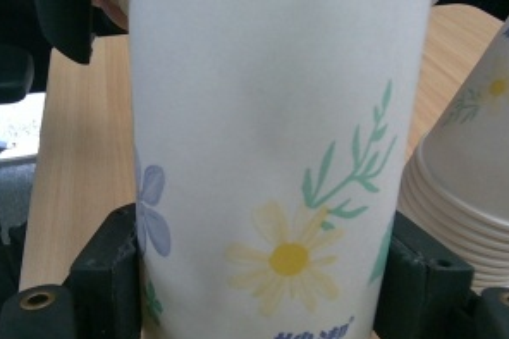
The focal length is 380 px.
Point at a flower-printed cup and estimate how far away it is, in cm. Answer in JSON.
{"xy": [275, 80], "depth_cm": 4.9}
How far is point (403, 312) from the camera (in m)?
0.07
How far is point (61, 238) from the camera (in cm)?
26.2
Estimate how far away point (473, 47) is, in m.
0.46
